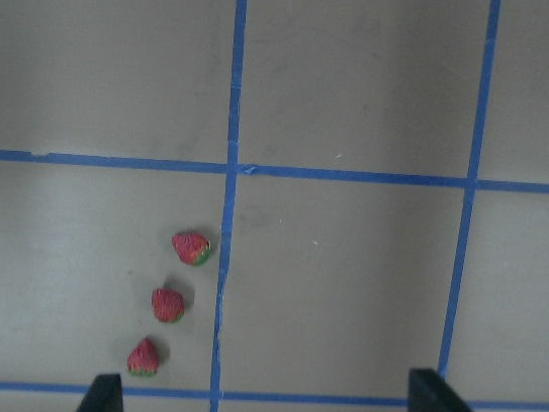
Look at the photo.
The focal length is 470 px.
Is the strawberry at (x=143, y=362) located at the right of the gripper, in this picture?
=> no
How far forward, along the gripper's axis, is the strawberry at (x=143, y=362) from the tips of the jaws? Roughly is fine.
=> That'd be 28 centimetres.
